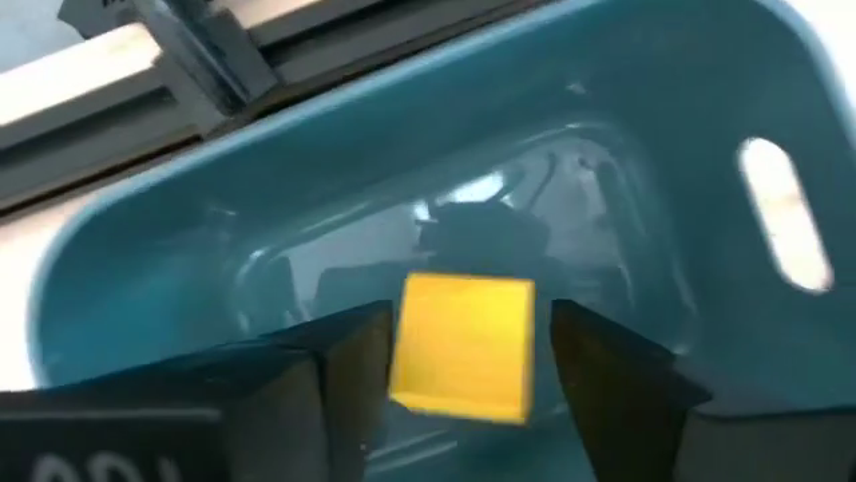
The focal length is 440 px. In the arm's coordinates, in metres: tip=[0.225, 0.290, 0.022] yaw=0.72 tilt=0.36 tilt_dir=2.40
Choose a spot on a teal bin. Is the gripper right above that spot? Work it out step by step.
Teal bin: pixel (527, 155)
Where the gripper would land: (468, 307)
Error right in the picture ≈ 0.018 m
Error up in the picture ≈ 0.047 m
Picture right, in the arm's axes = (cos(yaw), sin(yaw)) = (cos(0.72), sin(0.72)) = (0.752, 0.659)
Picture up, in the arm's axes = (-sin(yaw), cos(yaw)) = (-0.659, 0.752)
Move = error right * picture right + error up * picture up = 0.018 * (0.752, 0.659) + 0.047 * (-0.659, 0.752) = (-0.017, 0.047) m
Target = tip + move = (0.225, 0.290) + (-0.017, 0.047) = (0.208, 0.337) m
Length of the move = sqrt((-0.017)^2 + 0.047^2) = 0.050 m
Lined up (within 0.02 m)? 0.050 >= 0.02, so no
